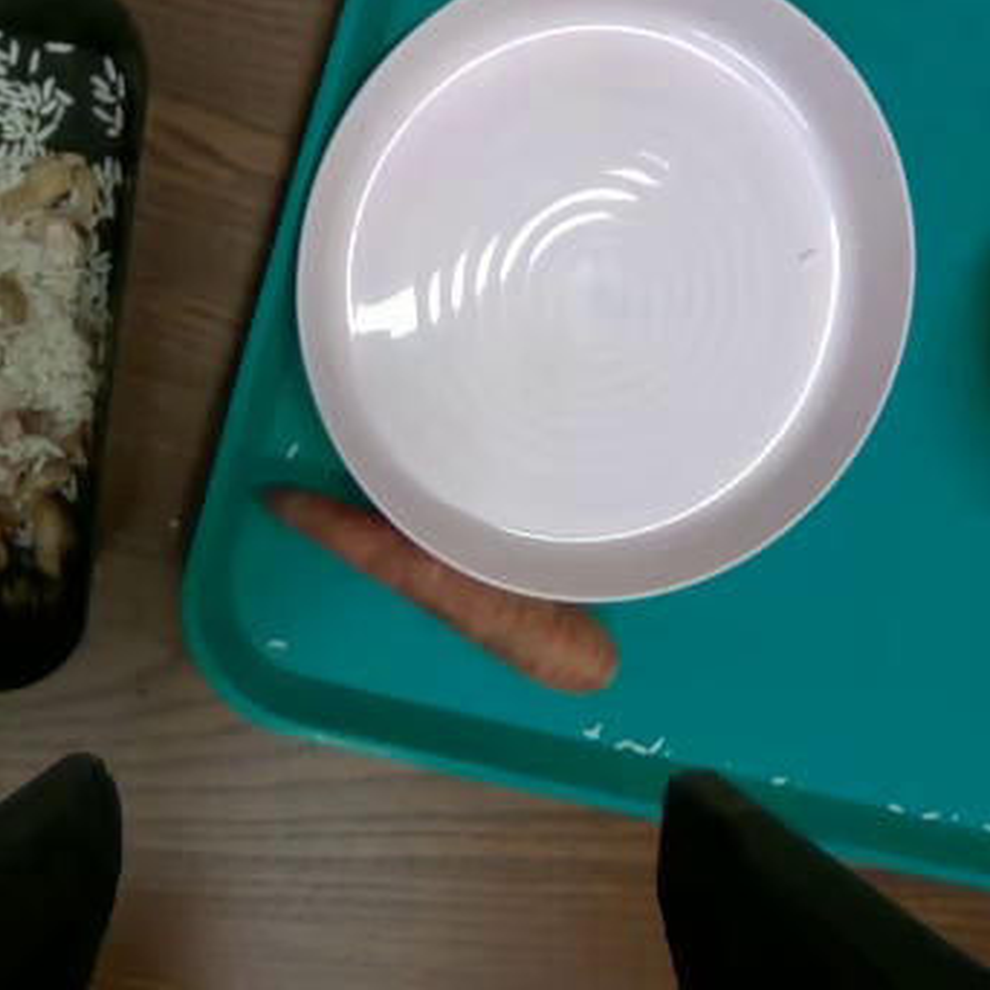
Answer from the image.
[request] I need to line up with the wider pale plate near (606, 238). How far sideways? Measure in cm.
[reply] 6.6 cm right to line up with the wider pale plate.
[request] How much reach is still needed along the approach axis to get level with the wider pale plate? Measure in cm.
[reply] 21.8 cm from the fingertips.
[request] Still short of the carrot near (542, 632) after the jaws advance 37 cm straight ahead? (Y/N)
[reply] N.
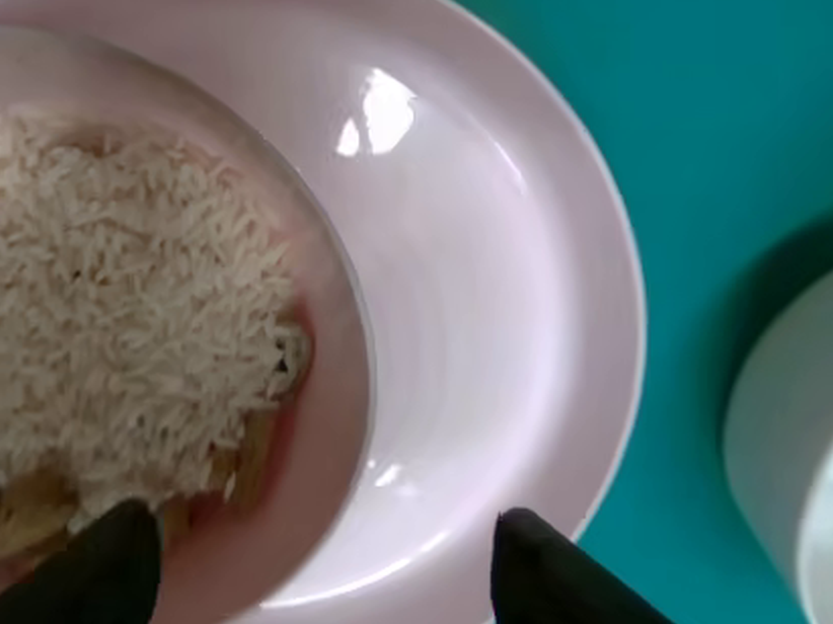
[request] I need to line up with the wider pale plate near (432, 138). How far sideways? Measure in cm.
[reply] 2.4 cm right to line up with the wider pale plate.
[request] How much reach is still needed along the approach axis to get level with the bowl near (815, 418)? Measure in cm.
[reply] 4.3 cm from the fingertips.
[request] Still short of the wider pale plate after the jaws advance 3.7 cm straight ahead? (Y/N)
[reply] Y.
